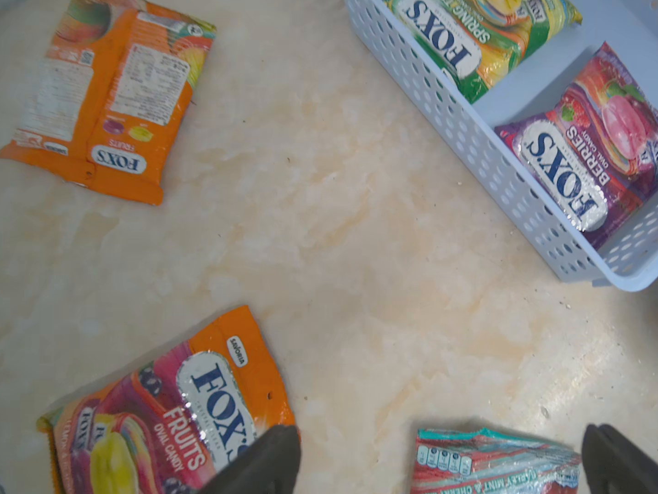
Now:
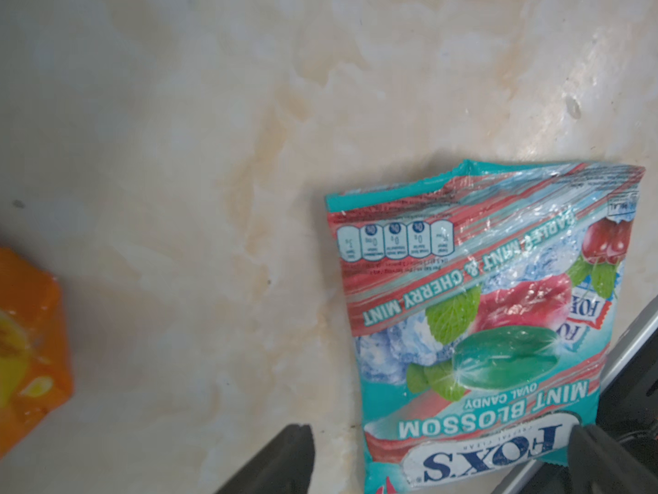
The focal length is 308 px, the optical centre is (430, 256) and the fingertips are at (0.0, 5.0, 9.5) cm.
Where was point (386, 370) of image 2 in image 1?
out of view
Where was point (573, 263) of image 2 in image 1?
out of view
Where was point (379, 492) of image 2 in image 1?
out of view
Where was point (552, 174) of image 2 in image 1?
[528, 446]
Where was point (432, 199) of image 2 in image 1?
[465, 442]
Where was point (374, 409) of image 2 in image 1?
out of view
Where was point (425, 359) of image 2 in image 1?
out of view
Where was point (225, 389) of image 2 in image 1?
out of view
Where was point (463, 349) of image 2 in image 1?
out of view
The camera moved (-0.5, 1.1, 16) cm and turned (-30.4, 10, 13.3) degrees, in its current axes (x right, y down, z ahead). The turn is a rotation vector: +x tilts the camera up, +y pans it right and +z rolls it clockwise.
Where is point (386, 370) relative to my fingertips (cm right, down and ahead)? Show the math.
In image 1: out of view, so can't triangulate
Depth: about 12.7 cm
Right of the camera: about -1.8 cm
Down from the camera: about 4.4 cm
From the fingertips = (right, down, depth) - fingertips = (-1.8, 4.4, 12.7) - (0.0, 5.0, 9.5) = (-1.8, -0.6, 3.2) cm
Between the fingers? no
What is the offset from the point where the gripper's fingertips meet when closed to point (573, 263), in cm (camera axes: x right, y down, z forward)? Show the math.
In image 1: out of view, so can't triangulate
Depth: about 12.7 cm
Right of the camera = (x - centre x) * depth / focal length = (573 - 430) * 12.7 / 308 = 5.9 cm
Down from the camera = (y - centre y) * depth / focal length = (263 - 256) * 12.7 / 308 = 0.3 cm
From the fingertips = (right, down, depth) - fingertips = (5.9, 0.3, 12.7) - (0.0, 5.0, 9.5) = (5.9, -4.7, 3.2) cm
Between the fingers? no
